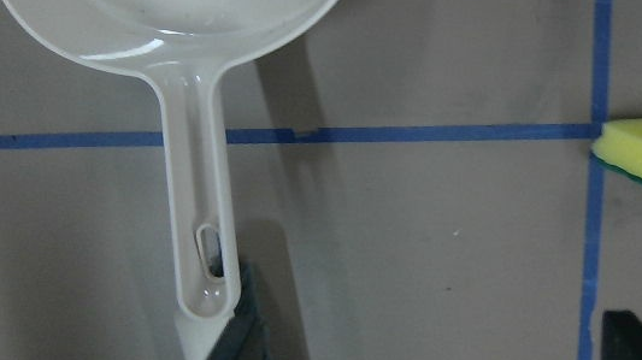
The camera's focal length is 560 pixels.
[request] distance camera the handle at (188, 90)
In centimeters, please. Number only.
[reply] 28.2
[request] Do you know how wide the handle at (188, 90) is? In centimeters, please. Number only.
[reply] 3.0
